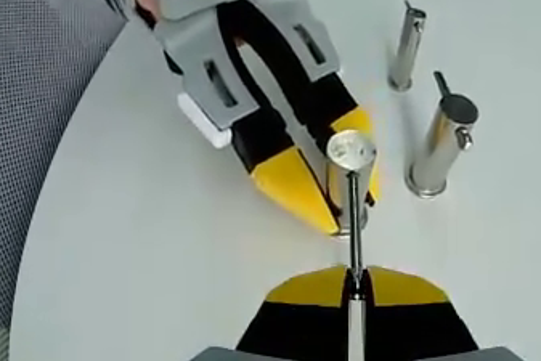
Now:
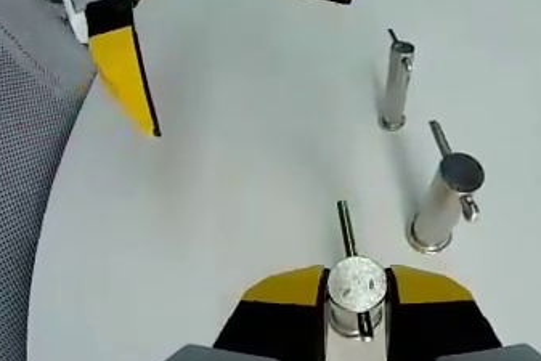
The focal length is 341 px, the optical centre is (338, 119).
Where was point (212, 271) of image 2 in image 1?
[223, 192]
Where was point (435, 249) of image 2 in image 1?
[430, 193]
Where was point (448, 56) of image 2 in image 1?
[455, 38]
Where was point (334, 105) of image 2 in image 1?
[349, 65]
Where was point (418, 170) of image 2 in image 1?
[418, 124]
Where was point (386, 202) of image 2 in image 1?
[388, 148]
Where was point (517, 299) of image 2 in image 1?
[503, 249]
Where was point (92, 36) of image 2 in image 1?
moved
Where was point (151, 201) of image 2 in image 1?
[172, 129]
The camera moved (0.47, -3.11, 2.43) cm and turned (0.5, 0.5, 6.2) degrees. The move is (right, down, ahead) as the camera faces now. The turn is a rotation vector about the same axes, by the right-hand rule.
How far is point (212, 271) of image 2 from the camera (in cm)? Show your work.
Match in image 1: (223, 192)
Lens distortion: too large to triangulate
Depth ≈ 16.2 cm
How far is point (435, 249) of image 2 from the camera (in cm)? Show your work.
Match in image 1: (430, 193)
Lens distortion: too large to triangulate
Depth ≈ 16.9 cm
